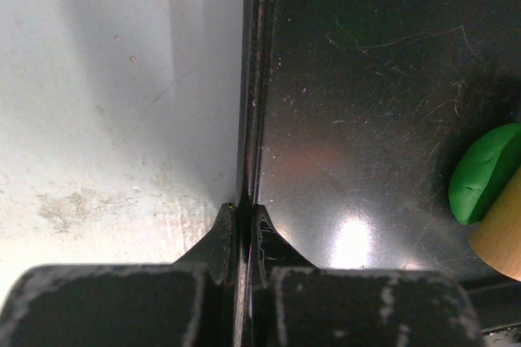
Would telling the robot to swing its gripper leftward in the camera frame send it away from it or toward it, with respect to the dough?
Away from it.

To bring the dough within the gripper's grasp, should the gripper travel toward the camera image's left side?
No.

